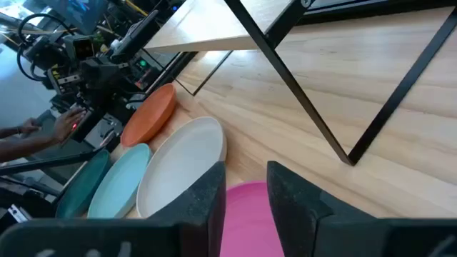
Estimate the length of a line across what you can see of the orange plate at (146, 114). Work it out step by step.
True span ≈ 19.0 cm
Opposite edges: (127, 145), (174, 87)
Span in pixels = sqrt((174 - 127)^2 + (145 - 87)^2) = 75 px
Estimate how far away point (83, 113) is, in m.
0.68
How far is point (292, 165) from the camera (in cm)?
25.3
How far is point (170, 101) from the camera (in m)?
0.55
